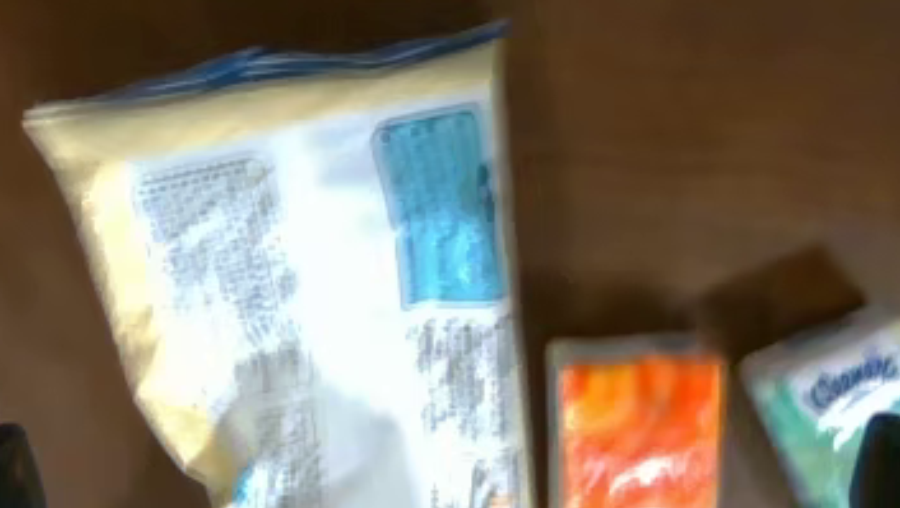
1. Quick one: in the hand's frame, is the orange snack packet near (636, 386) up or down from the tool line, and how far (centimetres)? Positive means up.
-10.1
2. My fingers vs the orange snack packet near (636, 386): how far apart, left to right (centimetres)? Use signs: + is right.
+5.8
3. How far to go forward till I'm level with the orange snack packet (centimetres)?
13.1
